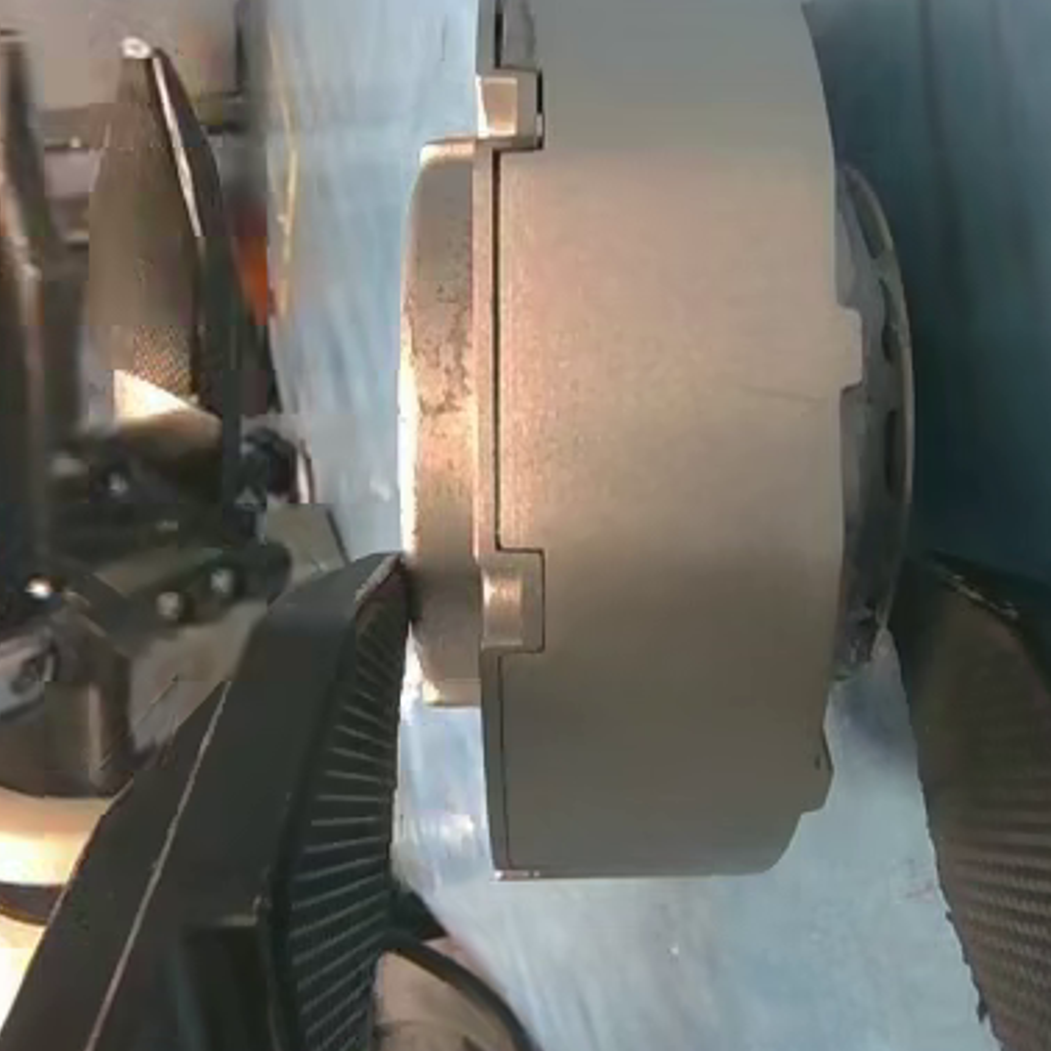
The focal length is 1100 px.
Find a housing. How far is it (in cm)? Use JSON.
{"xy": [660, 348], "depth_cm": 8.3}
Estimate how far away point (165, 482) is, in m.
0.165
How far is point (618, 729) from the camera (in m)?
0.091
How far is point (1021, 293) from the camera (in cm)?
9.8
